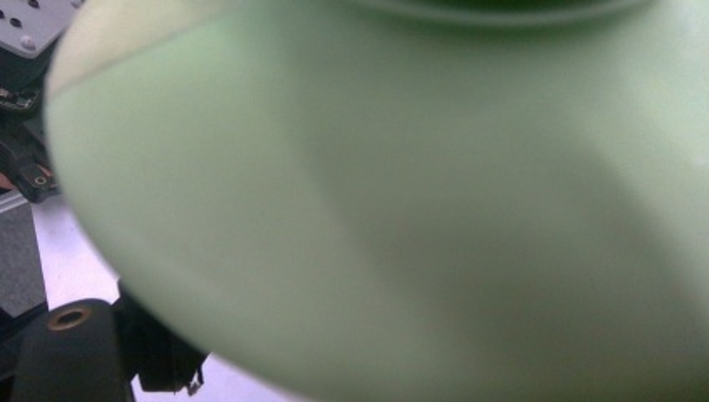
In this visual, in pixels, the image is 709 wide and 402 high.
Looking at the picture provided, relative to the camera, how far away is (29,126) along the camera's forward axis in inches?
8.93

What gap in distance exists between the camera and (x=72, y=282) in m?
0.239

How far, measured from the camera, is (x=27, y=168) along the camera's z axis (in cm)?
22.3

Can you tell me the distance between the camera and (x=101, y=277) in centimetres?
24.1

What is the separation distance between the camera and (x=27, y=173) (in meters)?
0.223

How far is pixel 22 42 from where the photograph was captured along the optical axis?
0.212 meters

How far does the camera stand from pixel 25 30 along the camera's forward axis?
0.210 meters

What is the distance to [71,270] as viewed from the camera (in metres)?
0.244

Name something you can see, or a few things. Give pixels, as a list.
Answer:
- green bottle (402, 201)
